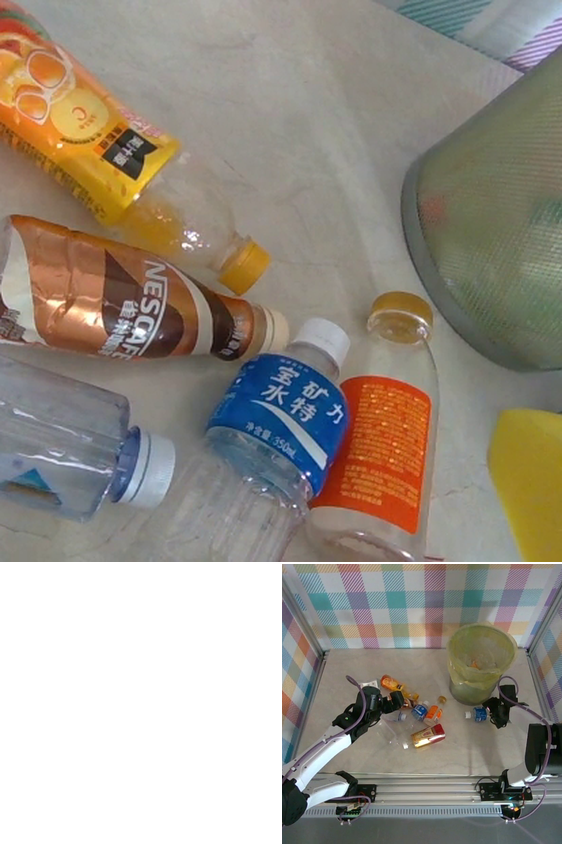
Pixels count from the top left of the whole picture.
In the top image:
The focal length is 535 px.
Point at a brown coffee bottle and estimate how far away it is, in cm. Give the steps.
Position in the image: (118, 304)
Endpoints: (124, 357), (145, 251)
Apparent span = sqrt((145 - 124)^2 + (357 - 251)^2) = 108 px
Physical span ≈ 5.1 cm
Distance = focal length * physical span / apparent span = 535 * 5.1 / 108 = 25.3 cm
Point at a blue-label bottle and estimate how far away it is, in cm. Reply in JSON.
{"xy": [273, 420], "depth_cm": 24.7}
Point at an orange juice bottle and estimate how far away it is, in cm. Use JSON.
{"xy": [51, 114], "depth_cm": 26.5}
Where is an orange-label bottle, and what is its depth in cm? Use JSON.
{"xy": [375, 455], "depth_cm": 26.9}
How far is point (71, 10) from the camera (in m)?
0.368
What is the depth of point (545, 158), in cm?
32.8
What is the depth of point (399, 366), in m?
0.349
